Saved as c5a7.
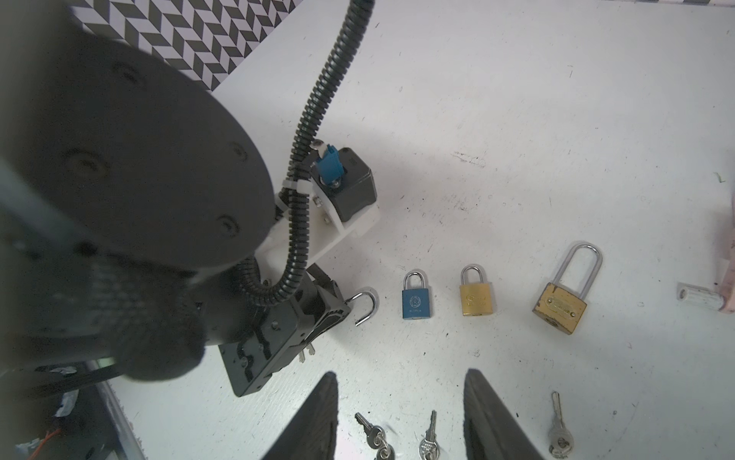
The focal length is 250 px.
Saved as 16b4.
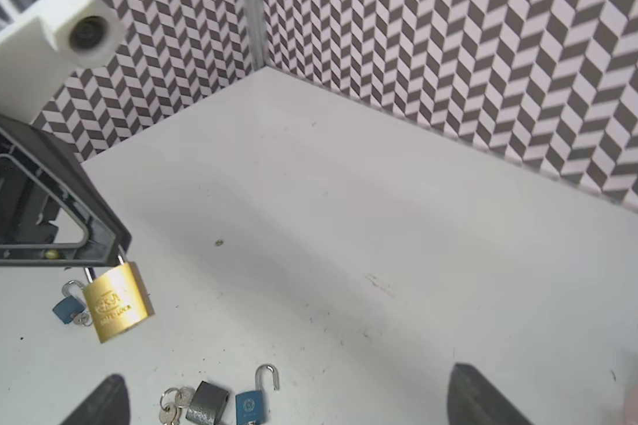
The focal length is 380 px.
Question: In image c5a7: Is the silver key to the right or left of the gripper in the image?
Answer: right

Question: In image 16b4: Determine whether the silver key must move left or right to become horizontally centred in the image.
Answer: right

